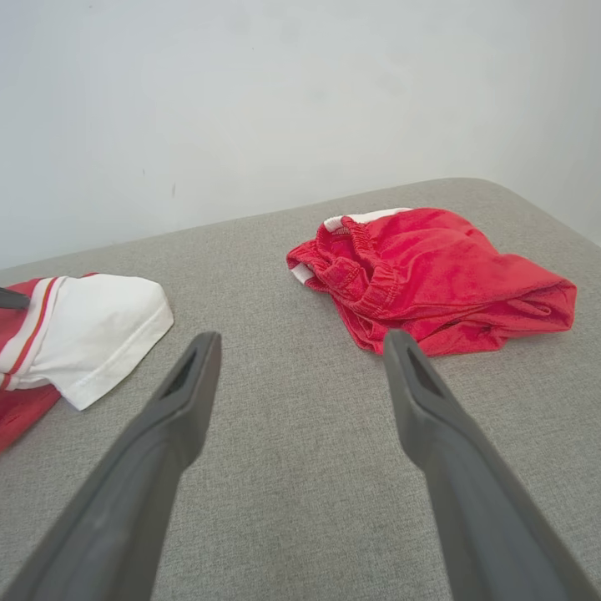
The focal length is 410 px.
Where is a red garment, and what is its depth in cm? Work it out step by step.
Location: (411, 270)
Opposite edges: (306, 286), (559, 277)
Size in pixels = sqrt((559 - 306)^2 + (286 - 277)^2) = 253 px
Actual size ≈ 17.9 cm
Depth = focal length * actual size / size in pixels = 410 * 17.9 / 253 = 29.0 cm
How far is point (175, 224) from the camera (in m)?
0.65
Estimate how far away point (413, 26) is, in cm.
55.5
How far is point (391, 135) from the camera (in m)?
0.64
